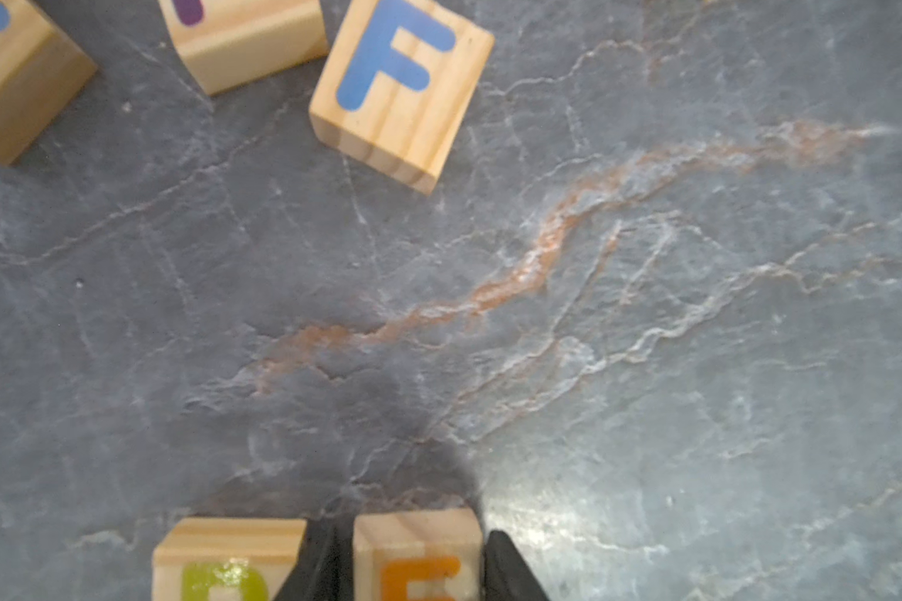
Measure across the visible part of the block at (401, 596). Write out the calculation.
Actual size ≈ 2.7 cm
Opposite edges: (354, 599), (480, 592)
Size in the image = √((480 − 354)² + (599 − 592)²) = 126 px
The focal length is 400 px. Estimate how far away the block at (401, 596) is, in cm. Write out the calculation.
Distance from the camera = focal length × actual size / size in the image = 400 × 2.7 / 126 = 8.6 cm
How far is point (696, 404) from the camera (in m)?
0.105
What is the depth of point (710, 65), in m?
0.101
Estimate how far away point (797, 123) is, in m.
0.104
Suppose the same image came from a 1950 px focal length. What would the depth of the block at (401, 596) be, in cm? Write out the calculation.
Distance from the camera = focal length × actual size / size in the image = 1950 × 2.7 / 126 = 41.8 cm
